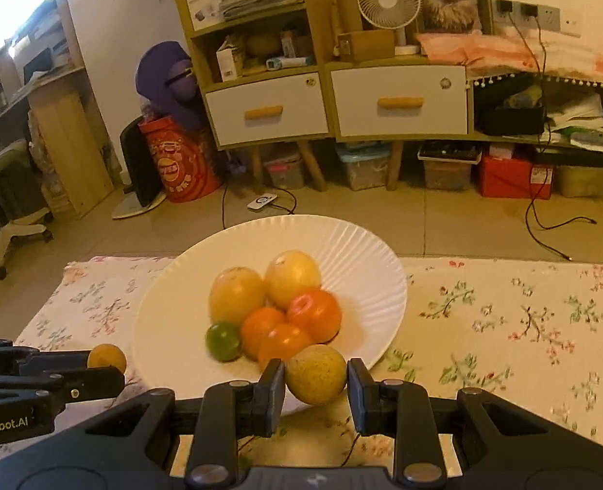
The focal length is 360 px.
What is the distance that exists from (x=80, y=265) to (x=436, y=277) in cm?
44.6

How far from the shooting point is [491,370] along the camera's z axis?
8.13 inches

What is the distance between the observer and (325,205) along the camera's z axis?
1084 millimetres

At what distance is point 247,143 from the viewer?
109.6 centimetres

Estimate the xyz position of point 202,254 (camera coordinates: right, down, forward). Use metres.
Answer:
(-0.092, 0.008, 0.328)

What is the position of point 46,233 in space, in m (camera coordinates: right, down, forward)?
(-1.229, -0.091, 1.435)

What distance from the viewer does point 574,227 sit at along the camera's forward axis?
0.782m

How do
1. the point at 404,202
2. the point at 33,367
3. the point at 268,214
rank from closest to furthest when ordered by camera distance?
the point at 33,367, the point at 404,202, the point at 268,214

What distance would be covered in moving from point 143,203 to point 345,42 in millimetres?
931

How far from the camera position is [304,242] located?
12.79 inches

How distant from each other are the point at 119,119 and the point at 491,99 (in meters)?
1.536

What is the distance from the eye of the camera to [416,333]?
0.812 ft

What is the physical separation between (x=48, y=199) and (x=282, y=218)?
5.851 ft

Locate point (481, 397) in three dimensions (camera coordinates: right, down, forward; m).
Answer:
(0.046, 0.038, 0.079)

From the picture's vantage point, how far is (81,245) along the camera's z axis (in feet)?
4.240

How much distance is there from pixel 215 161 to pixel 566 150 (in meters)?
1.197

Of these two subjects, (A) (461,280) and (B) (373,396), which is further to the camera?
(A) (461,280)

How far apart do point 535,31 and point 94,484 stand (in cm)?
124.8

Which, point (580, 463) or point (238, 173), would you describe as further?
point (238, 173)

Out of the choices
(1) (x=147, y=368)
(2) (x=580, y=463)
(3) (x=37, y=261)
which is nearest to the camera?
(2) (x=580, y=463)

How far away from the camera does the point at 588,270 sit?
0.841ft

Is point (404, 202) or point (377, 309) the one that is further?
point (404, 202)

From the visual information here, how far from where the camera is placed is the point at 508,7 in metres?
0.816
